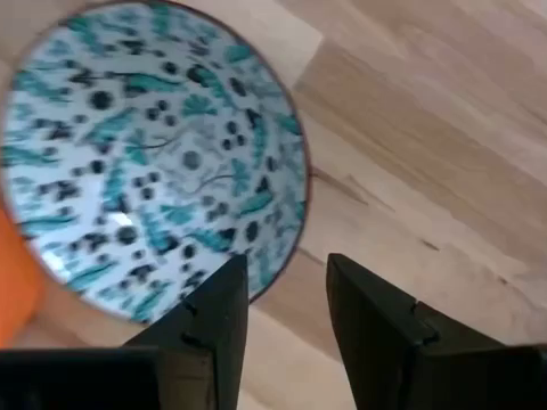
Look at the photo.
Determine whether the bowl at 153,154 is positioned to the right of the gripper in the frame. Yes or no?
No
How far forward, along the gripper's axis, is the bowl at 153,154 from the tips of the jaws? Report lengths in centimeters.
8 cm
